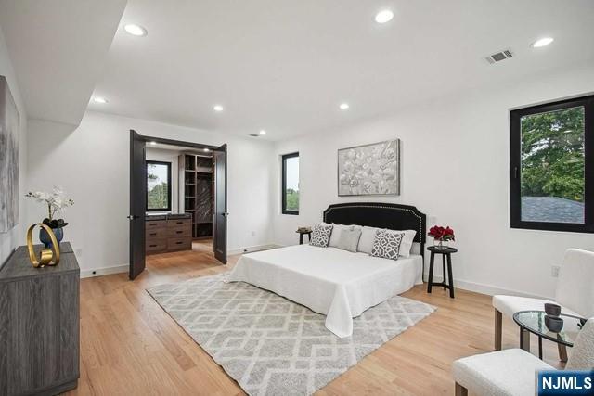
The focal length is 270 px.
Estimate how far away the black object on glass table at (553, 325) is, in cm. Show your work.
Endpoints: (544, 324), (563, 324)
Real size ≈ 11.3 cm
Size in the image = 563 − 544 = 19 px
Depth = focal length × real size / size in the image = 270 × 11.3 / 19 = 160.6 cm
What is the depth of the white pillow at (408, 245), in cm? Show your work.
Endpoints: (407, 229), (407, 257)
Real size ≈ 38.4 cm
Size in the image = 257 − 229 = 28 px
Depth = focal length × real size / size in the image = 270 × 38.4 / 28 = 370.3 cm
